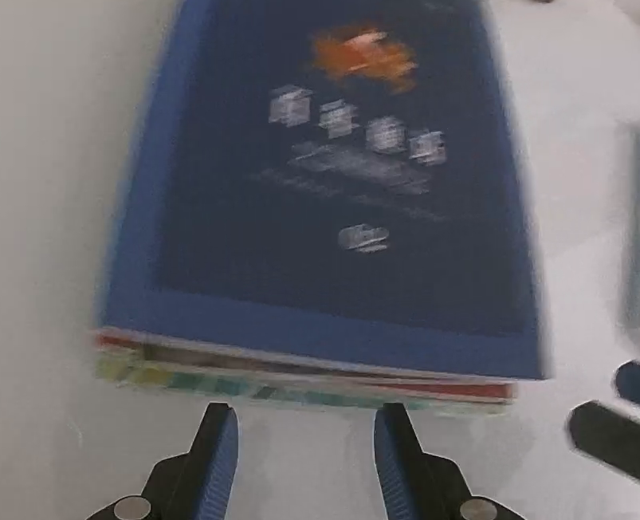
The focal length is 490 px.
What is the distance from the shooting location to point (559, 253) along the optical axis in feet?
0.862

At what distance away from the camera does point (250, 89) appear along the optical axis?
172 mm

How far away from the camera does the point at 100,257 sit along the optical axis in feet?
0.561

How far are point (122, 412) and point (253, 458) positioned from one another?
0.050 m

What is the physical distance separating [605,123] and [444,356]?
30.0 cm

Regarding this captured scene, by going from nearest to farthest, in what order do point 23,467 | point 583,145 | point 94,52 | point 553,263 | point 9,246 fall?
1. point 23,467
2. point 9,246
3. point 94,52
4. point 553,263
5. point 583,145

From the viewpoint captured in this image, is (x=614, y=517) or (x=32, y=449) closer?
(x=32, y=449)

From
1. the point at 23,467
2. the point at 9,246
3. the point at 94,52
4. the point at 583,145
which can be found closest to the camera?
the point at 23,467

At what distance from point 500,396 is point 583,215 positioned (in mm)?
162

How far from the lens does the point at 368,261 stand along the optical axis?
16.5 centimetres

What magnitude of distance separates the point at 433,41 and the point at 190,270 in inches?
6.70

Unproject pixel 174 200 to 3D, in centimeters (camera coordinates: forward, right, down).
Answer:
(14.6, -4.5, -1.9)

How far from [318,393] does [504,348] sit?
72mm

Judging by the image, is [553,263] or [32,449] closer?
[32,449]

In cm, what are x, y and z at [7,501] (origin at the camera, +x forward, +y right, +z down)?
(12.8, -10.7, 8.1)

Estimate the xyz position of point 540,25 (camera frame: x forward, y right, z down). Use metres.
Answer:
(0.361, 0.192, -0.206)

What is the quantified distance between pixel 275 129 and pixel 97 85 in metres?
0.093

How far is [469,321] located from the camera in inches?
6.79

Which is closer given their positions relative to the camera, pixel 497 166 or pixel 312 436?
pixel 312 436

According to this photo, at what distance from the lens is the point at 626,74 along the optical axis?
404 mm

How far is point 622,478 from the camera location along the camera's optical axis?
0.229 metres

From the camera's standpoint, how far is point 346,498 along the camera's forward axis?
173 mm

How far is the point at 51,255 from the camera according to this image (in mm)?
164
